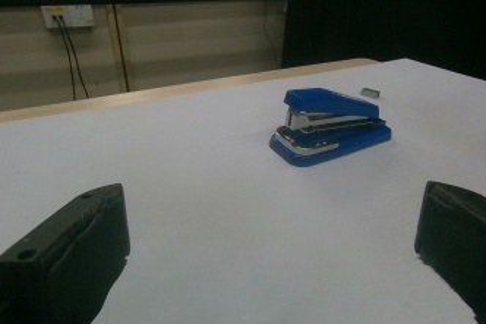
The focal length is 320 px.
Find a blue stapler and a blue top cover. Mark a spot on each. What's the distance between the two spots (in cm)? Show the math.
Blue stapler: at (334, 126), depth ≈ 31.3 cm
Blue top cover: at (312, 98), depth ≈ 28.6 cm
Offset in the image plane ≈ 3.5 cm
Depth offset = 31.3 - 28.6 = 2.7 cm
Straight-line distance = √(offset in the image plane² + depth offset²) = √(3.5² + 2.7²) = 4.4 cm
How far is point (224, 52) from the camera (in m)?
1.66
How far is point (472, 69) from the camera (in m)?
0.87
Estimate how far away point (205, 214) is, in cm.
23.9
